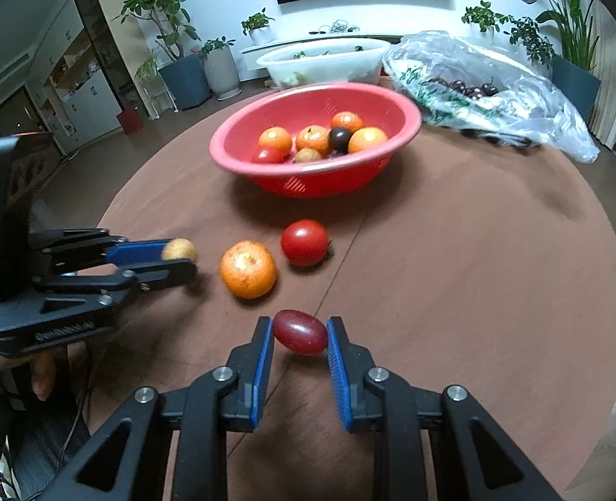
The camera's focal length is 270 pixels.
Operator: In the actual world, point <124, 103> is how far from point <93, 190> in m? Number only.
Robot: 1.48
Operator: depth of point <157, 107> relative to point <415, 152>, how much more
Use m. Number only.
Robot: 2.00
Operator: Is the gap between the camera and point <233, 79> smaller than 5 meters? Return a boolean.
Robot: true
